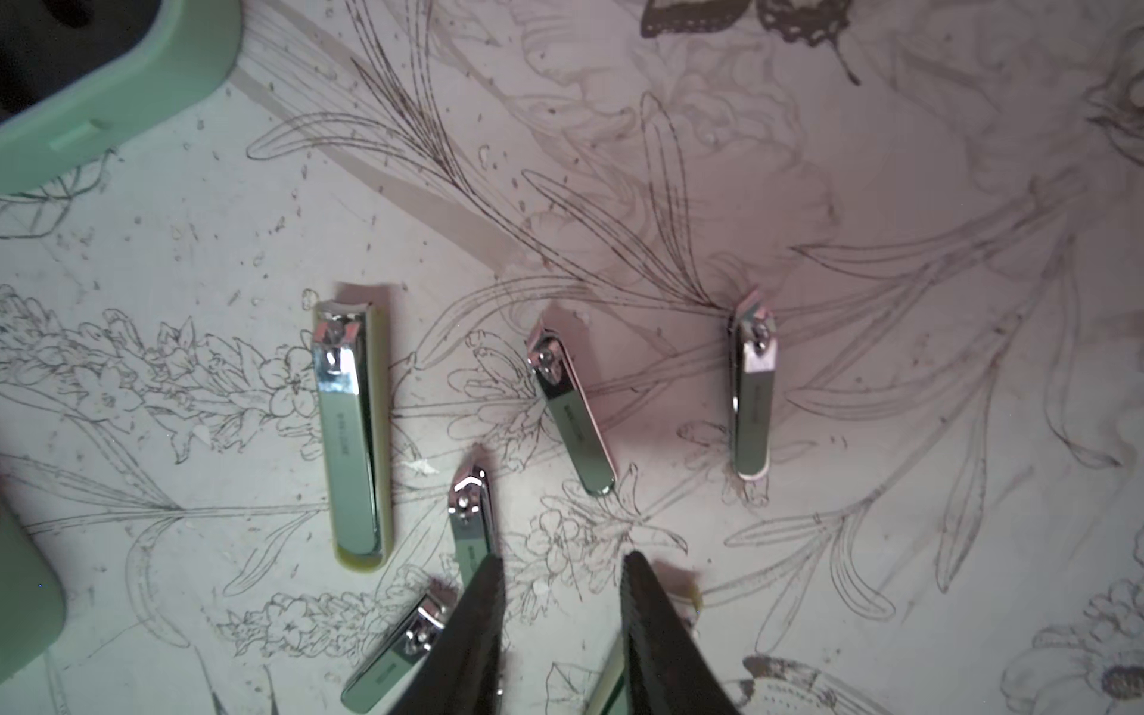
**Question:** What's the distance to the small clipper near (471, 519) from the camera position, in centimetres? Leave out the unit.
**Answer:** 12.9

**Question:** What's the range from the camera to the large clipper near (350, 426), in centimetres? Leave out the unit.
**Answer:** 12.3

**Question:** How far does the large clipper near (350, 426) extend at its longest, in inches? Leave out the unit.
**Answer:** 3.3

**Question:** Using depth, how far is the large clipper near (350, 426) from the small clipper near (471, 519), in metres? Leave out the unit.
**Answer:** 0.046

